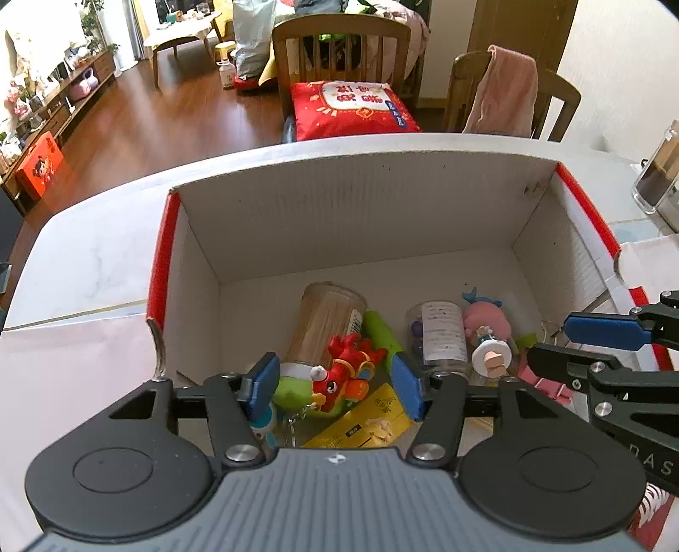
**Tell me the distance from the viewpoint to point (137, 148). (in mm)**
1696 mm

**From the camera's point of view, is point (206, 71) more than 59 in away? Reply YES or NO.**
YES

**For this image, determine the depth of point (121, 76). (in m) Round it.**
2.70 m

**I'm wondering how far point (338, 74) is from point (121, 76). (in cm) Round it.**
345 cm

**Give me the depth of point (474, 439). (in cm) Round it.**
19 cm

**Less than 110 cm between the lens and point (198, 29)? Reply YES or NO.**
NO

